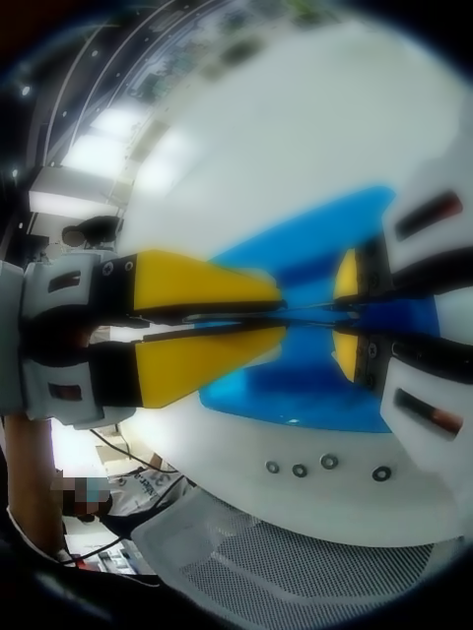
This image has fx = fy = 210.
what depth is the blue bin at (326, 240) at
127 mm
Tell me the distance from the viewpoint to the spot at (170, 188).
396 mm
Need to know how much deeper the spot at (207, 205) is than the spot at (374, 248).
212 mm
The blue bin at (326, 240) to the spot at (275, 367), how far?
110 mm
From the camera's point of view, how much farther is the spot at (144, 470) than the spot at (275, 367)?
504 mm
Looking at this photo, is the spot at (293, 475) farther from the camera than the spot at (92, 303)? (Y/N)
Y
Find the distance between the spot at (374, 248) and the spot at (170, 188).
470 mm
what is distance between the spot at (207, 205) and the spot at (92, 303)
265 mm
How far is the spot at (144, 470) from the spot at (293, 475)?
924 mm
